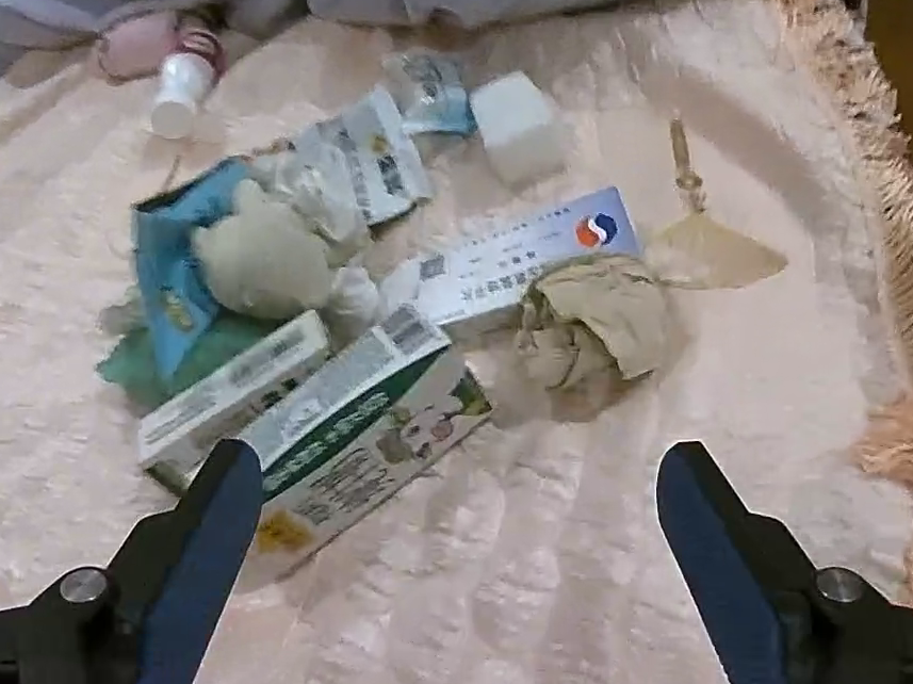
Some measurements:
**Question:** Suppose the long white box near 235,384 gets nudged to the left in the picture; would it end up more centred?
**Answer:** No.

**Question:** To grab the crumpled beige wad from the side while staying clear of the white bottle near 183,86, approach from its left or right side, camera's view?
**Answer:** Right.

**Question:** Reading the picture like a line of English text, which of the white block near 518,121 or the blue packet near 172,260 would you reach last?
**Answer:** The white block.

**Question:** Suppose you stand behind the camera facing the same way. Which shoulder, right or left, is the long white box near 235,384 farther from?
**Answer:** Right.

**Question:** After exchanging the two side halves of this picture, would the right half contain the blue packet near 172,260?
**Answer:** Yes.

